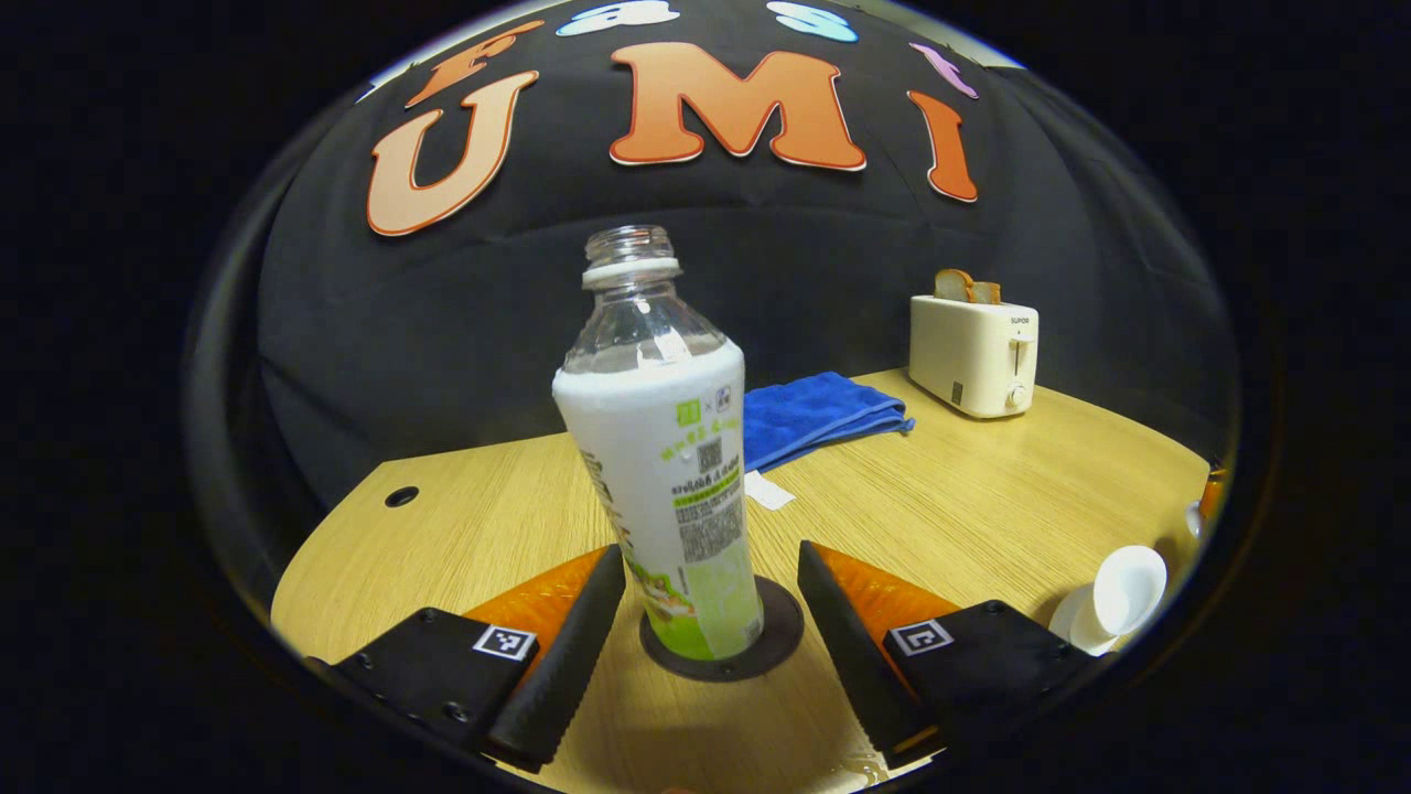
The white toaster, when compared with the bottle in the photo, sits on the right.
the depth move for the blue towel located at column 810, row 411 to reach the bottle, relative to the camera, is closer
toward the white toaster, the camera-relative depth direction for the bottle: farther
